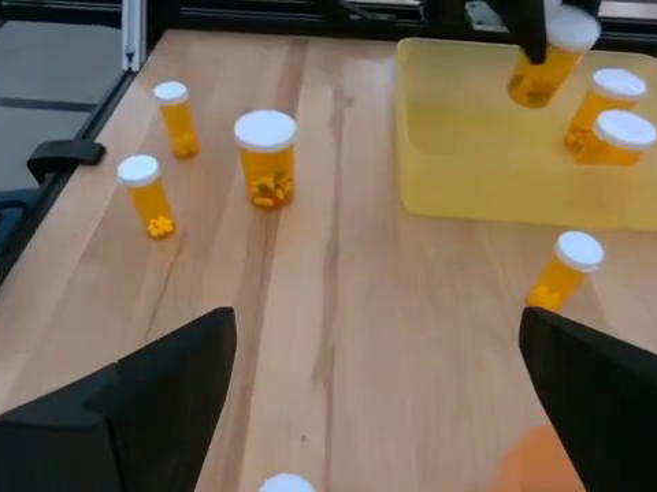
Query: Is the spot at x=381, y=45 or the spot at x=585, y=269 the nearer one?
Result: spot at x=585, y=269
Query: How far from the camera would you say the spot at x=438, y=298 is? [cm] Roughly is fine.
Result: 31
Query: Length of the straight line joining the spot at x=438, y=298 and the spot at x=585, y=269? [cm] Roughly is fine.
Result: 9
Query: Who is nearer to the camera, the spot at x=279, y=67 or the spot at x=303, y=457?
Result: spot at x=303, y=457
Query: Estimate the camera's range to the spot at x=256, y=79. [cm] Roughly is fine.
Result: 50
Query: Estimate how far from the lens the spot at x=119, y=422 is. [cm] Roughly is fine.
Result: 6
